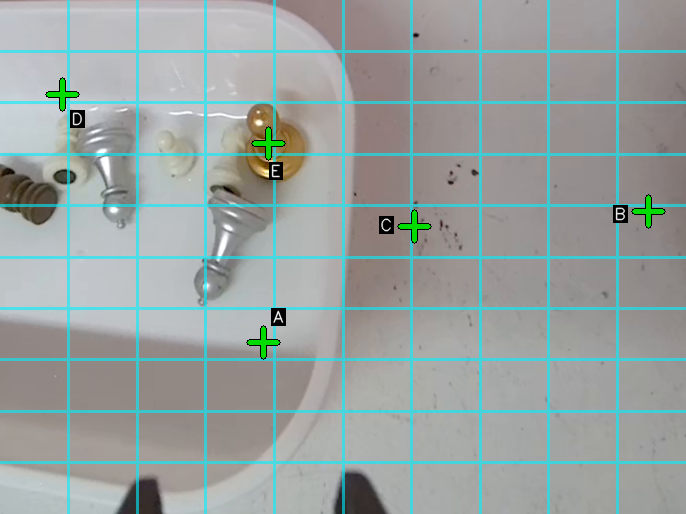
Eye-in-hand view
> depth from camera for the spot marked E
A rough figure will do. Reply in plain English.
Its depth is about 0.29 m.
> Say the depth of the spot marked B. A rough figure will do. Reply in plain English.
It's about 0.29 m away.
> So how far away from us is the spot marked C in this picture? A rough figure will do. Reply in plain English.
Estimated at 0.29 m.
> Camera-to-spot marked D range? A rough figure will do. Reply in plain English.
Depth: 0.32 m.
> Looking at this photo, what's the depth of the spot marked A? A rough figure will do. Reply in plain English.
About 0.29 m.
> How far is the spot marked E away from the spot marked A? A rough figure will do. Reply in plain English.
Around 0.08 m.
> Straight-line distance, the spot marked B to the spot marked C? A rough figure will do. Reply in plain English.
Close to 0.09 m.
